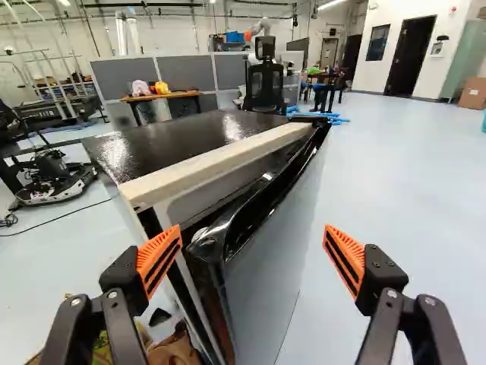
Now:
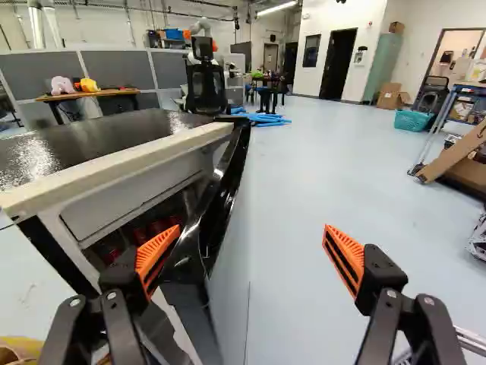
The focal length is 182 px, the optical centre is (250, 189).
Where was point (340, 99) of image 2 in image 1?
[411, 96]
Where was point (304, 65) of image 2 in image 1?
[367, 59]
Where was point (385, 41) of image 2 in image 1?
[472, 29]
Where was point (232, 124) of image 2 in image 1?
[310, 125]
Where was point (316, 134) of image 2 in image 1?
[379, 135]
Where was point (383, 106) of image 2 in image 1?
[466, 104]
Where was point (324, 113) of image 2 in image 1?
[390, 112]
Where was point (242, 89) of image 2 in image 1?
[297, 87]
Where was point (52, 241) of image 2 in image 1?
[156, 231]
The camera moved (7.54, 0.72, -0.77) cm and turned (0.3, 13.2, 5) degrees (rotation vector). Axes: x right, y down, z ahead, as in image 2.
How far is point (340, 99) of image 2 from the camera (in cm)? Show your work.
Same point in image 1: (411, 96)
Lens distortion: small
With the camera's turn undone = (411, 96) rotated by (-0.3, -13.2, -5) degrees = (341, 101)
Disparity in y = 101 - 99 = 2 px, too small to triangulate
Estimated depth ≈ 607.9 cm
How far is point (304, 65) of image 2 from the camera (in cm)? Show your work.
Same point in image 1: (367, 59)
Lens distortion: small
With the camera's turn undone = (367, 59) rotated by (-0.3, -13.2, -5) degrees = (304, 67)
Disparity in y = 67 - 65 = 2 px, too small to triangulate
Estimated depth ≈ 668.4 cm
